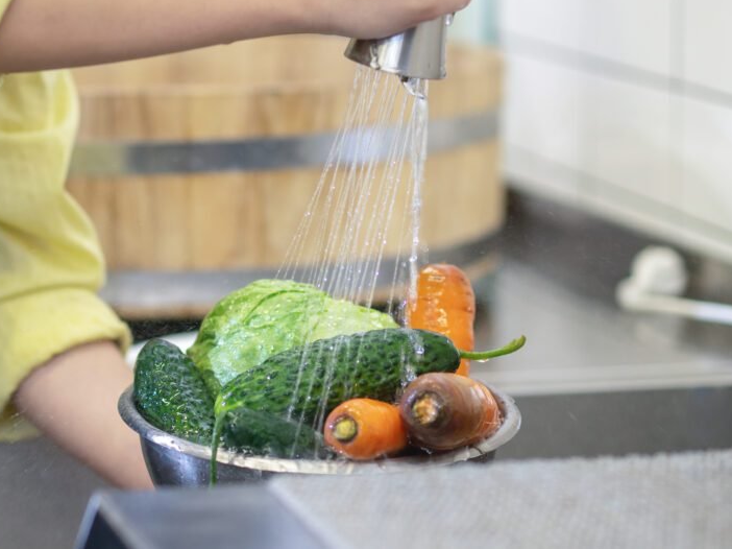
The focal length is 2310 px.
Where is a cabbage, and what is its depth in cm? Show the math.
Position in the image: (271, 325)
Edge pixels: (189, 350), (391, 317)
Apparent span = √((391 - 189)² + (350 - 317)²) = 205 px
Physical span ≈ 12.9 cm
Distance = focal length · physical span / apparent span = 2310 · 12.9 / 205 = 145.4 cm
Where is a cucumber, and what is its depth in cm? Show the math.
Position in the image: (345, 372)
Edge pixels: (217, 399), (522, 338)
Apparent span = √((522 - 217)² + (399 - 338)²) = 311 px
Physical span ≈ 18.5 cm
Distance = focal length · physical span / apparent span = 2310 · 18.5 / 311 = 137.4 cm
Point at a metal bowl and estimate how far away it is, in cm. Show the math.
Position in the image: (243, 467)
Edge pixels: (146, 459), (517, 429)
Apparent span = √((517 - 146)² + (459 - 429)²) = 372 px
Physical span ≈ 21.9 cm
Distance = focal length · physical span / apparent span = 2310 · 21.9 / 372 = 136.0 cm
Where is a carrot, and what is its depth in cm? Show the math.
Position in the image: (445, 306)
Edge pixels: (429, 266), (466, 374)
Apparent span = √((466 - 429)² + (374 - 266)²) = 114 px
Physical span ≈ 7.3 cm
Distance = focal length · physical span / apparent span = 2310 · 7.3 / 114 = 147.9 cm
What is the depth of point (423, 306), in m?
1.478
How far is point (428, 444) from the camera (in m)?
1.332
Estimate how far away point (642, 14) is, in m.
2.591
